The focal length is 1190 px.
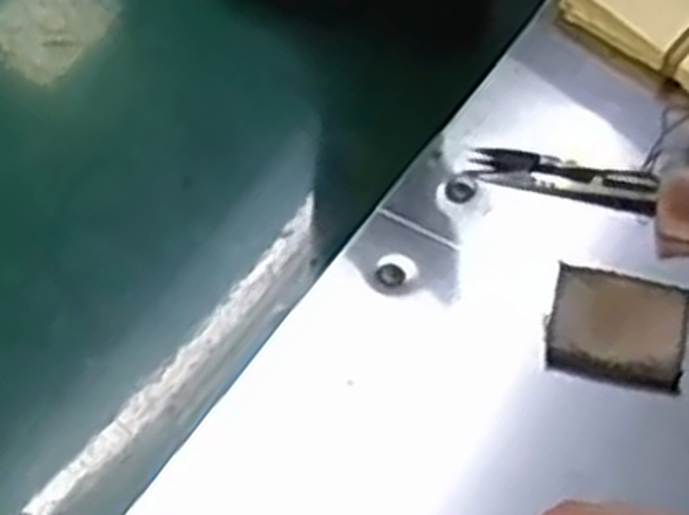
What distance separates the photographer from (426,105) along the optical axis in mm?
711

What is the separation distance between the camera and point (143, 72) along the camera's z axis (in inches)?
27.73

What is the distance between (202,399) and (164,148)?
0.163 metres

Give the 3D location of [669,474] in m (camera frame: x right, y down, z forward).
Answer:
(0.143, 0.096, 0.525)

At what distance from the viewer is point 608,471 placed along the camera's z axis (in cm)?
53.1

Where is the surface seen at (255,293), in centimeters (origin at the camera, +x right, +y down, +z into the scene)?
(-4.5, 1.9, 60.4)

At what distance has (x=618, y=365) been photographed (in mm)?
538

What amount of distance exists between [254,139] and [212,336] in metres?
0.134

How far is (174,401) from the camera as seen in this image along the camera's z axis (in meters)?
0.568

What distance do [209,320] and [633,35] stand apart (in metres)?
0.271

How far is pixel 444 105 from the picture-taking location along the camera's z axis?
708 millimetres

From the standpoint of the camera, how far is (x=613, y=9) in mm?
656

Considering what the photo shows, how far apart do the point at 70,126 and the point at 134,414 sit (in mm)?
203

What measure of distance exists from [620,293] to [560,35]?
0.180 metres

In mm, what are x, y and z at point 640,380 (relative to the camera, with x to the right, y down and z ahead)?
(132, 55, 538)

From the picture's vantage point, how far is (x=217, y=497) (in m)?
1.320

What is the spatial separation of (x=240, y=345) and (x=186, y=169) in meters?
0.112

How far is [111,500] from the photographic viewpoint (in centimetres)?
55.6
